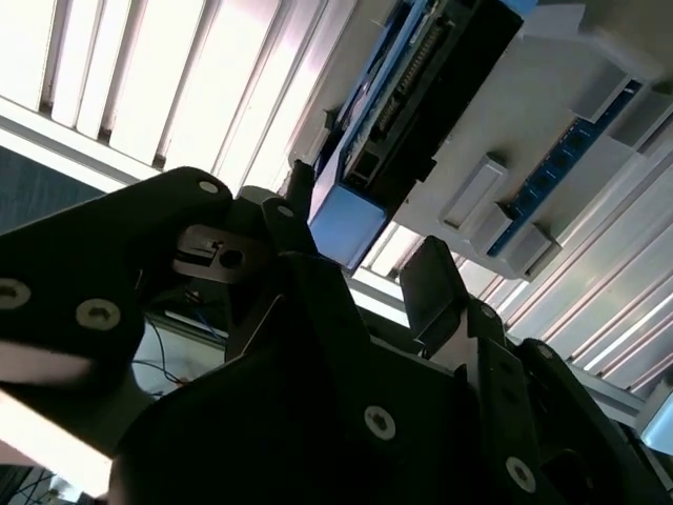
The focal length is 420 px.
Point (284,97) lies at roughly 10.8 in from the camera.
Depth comparison of point (64,197) and point (362,45): the farther is point (64,197).
Point (349,420) is at a depth of 2.4 in.
Measured from the camera, the farther of point (646,437) and point (547,162) is point (646,437).
